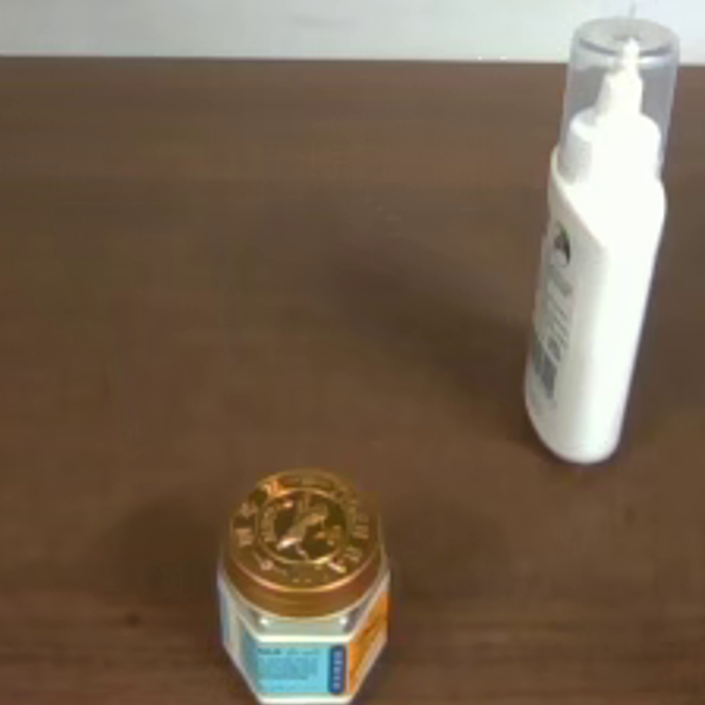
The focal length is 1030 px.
### If someone meant to list the white squeeze bottle at 609,206 and the small gold-lidded jar at 300,580 from right to left but mistakenly went left to right, which would they name first, the small gold-lidded jar at 300,580 or the white squeeze bottle at 609,206? Return JSON.
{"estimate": "the small gold-lidded jar"}

### Rotating the image by a half turn, which half holds the white squeeze bottle at 609,206, left or right? Return JSON.
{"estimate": "left"}

